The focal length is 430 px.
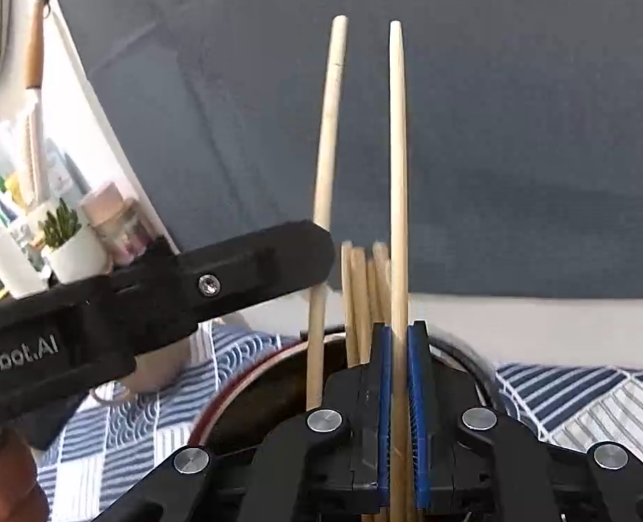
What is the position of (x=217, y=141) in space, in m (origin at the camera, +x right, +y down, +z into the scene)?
(-0.099, -0.110, 0.385)

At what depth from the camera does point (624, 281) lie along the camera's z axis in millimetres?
264

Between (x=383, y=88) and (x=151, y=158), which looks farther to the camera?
(x=151, y=158)

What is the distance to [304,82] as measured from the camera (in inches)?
11.58

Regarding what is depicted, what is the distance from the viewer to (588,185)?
23.4 cm

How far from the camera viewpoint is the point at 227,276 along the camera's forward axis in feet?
0.339

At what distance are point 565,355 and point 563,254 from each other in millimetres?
77

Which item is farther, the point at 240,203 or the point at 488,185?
the point at 240,203

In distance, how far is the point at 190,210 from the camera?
0.486 m

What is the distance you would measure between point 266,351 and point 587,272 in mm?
292

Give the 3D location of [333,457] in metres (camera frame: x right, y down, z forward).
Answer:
(0.001, 0.038, 0.077)

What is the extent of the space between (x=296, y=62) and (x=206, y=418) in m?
0.243

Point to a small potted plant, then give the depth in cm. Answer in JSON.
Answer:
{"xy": [74, 247], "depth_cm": 48.7}

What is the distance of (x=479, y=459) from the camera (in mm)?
73

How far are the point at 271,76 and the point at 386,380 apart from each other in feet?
0.892

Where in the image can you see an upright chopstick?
(398, 156)

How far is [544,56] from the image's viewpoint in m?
0.198

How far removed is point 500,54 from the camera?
0.694 ft

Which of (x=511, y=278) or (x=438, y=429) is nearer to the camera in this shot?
(x=438, y=429)
